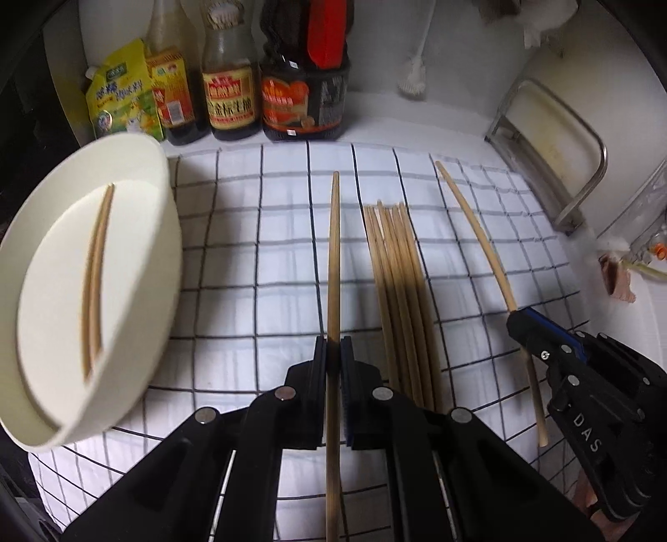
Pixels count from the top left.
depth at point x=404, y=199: 0.243 m
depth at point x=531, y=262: 0.228 m
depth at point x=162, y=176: 0.125 m
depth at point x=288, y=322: 0.179 m
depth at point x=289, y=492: 0.124 m
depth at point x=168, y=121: 0.222 m
